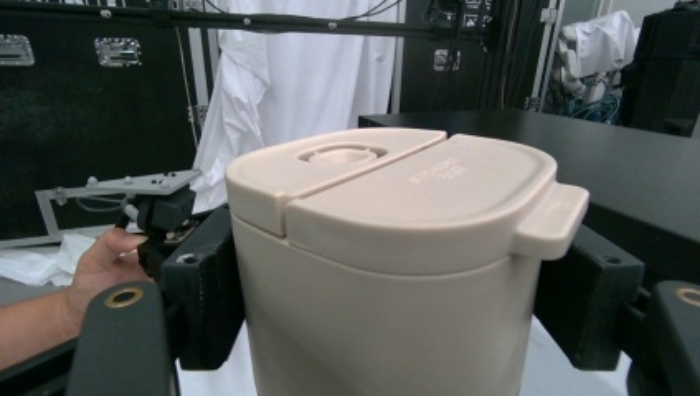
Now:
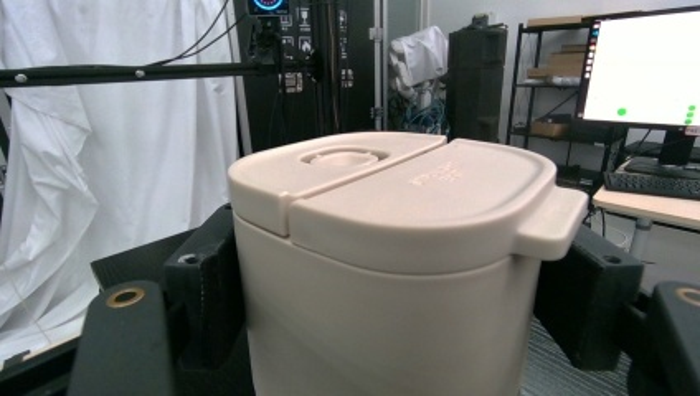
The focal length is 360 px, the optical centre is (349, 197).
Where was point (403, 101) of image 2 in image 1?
[563, 94]
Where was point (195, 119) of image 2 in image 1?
[354, 85]
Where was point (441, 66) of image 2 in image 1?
[622, 58]
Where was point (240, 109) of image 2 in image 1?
[394, 82]
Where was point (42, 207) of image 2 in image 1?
[226, 144]
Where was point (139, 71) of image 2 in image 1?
[332, 24]
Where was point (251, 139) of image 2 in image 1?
[400, 111]
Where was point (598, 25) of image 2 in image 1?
out of view
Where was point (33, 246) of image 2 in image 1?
[215, 175]
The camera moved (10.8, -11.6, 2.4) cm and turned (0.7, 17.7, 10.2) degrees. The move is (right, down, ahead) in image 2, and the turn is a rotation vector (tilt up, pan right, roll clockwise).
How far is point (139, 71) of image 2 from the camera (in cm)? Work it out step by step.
Same point in image 1: (332, 24)
Lens distortion: small
Corrected for the turn = (332, 24) rotated by (-0.7, -17.7, -10.2) degrees = (183, 32)
Shift in x = 183 - 139 = 44 px
Pixels from centre = 183 - 349 = -166 px
Depth = (focal length × move right - pixels from centre × move ahead) / shift = (360 × 10.8 - (-166) × 2.4) / 44 = (3888 - (-398.4)) / 44 = 4286.4 / 44 = 97.4 cm
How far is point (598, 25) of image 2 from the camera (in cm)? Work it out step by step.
Same point in image 1: out of view, so can't triangulate
Depth by eye ≈ 120.2 cm
